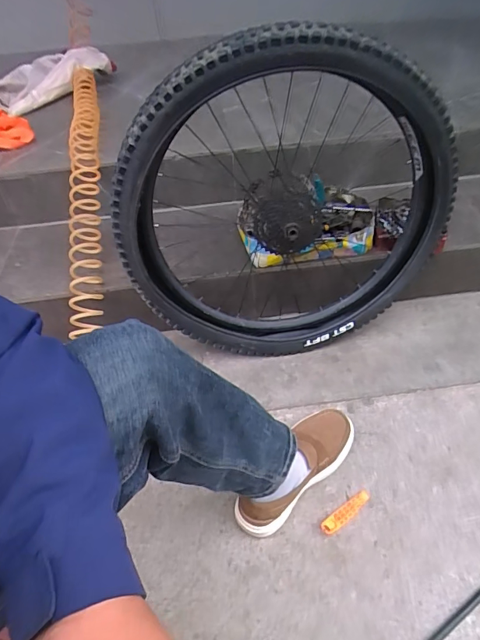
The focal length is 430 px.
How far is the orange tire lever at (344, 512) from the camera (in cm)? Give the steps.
Opposite edges: (323, 532), (368, 494)
True size ~ 10.4 cm
Size in the image = sqrt((368 - 323)**2 + (532 - 494)**2) = 59 px
Distance = focal length * true size / size in the image = 430 * 10.4 / 59 = 75.8 cm
